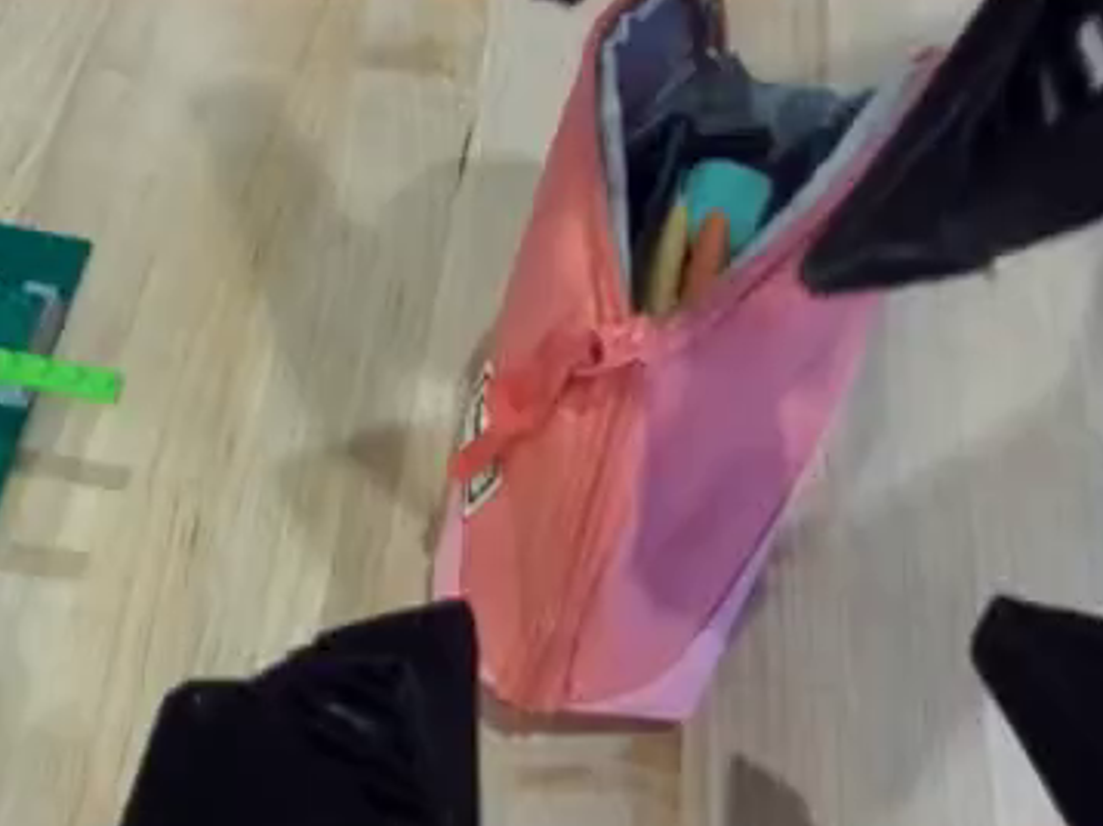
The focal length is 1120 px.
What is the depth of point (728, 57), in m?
0.365
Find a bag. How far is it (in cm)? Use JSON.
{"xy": [645, 429], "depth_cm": 25.1}
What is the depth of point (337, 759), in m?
0.149
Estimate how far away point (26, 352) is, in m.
0.275
